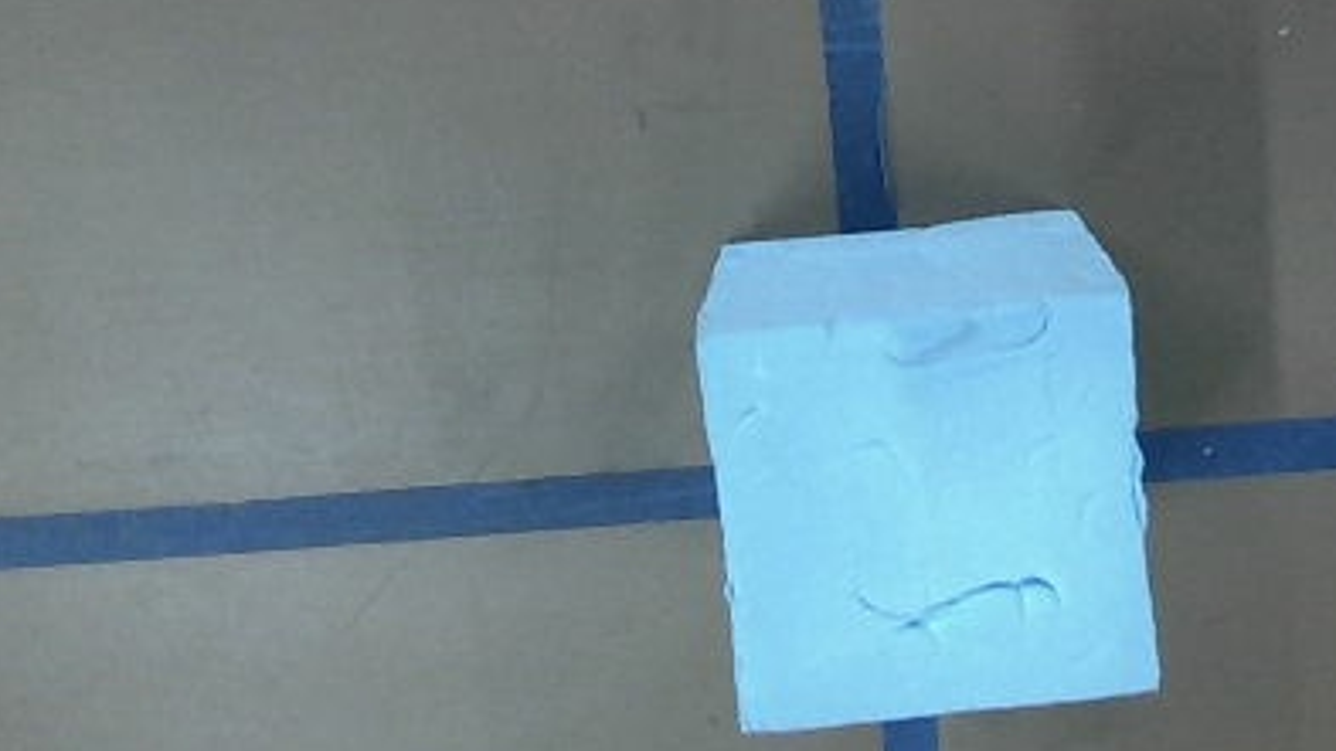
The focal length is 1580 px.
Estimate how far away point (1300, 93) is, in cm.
26.1
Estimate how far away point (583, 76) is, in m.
0.262
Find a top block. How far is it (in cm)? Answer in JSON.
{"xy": [916, 392], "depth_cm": 21.2}
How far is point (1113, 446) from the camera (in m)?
0.213
